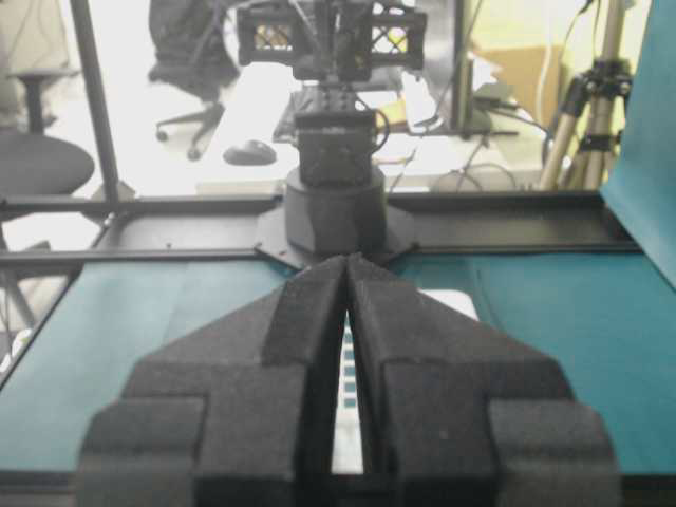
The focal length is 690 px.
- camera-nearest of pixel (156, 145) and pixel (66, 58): Pixel (156, 145)
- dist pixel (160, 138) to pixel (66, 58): 4 ft
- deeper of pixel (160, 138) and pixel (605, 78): Pixel (160, 138)
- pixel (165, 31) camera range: 10 ft
